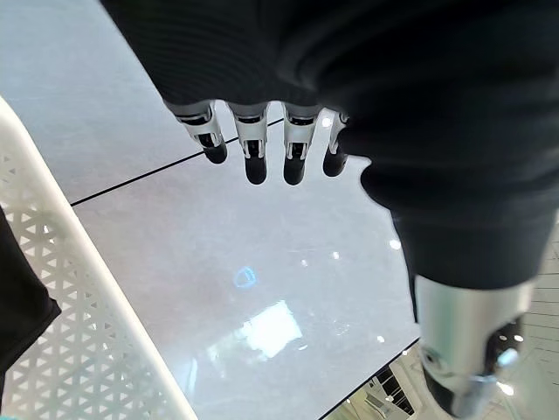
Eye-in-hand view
the surface at (262, 129) z-depth (centimeters): 19.1
3D dist the surface at (274, 358) to the surface at (262, 129) (centimeters): 49.8
the surface at (108, 209) depth estimate (centimeters): 50.8
distance camera to the surface at (327, 106) (centimeters): 7.0
sensor-to-surface at (71, 380) distance (centimeters): 22.4
measured depth of the surface at (211, 390) (centimeters): 52.0
